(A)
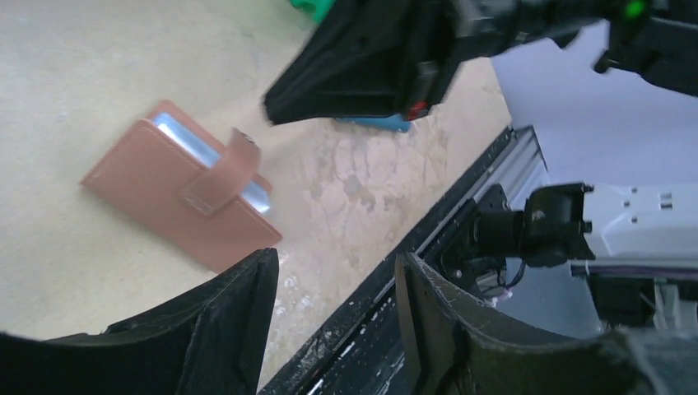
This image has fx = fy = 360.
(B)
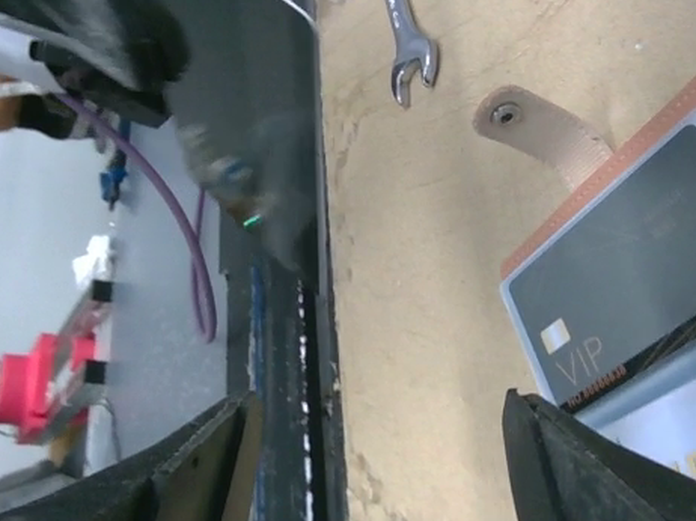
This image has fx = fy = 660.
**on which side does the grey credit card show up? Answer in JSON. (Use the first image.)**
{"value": "left"}

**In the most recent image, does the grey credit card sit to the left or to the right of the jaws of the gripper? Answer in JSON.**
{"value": "right"}

